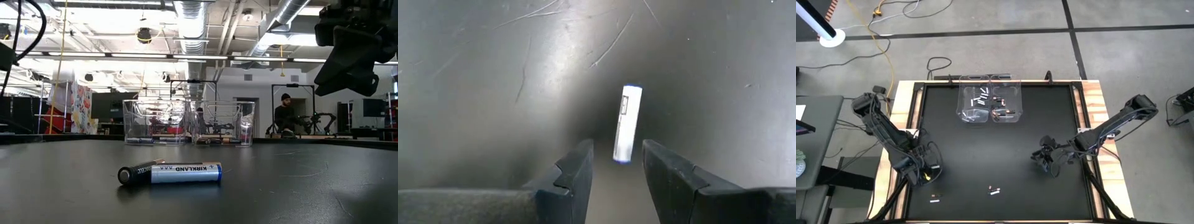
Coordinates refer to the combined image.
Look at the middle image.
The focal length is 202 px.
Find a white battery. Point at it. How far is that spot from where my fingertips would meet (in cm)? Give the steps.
Where the fingertips would meet: at (617, 148), depth ≈ 11.0 cm
White battery: at (628, 125), depth ≈ 12.4 cm
Ahead = object depth − fingertip depth = 12.4 − 11.0 = 1.4 cm
Right of the fingertips ≈ 0.8 cm
Down from the fingertips ≈ -1.2 cm
Total distance = √(ahead² + right² + down²) = √(1.4² + 0.8² + (-1.2)²) = 2.0 cm
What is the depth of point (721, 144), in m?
0.124
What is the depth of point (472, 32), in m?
0.121
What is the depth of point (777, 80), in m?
0.117
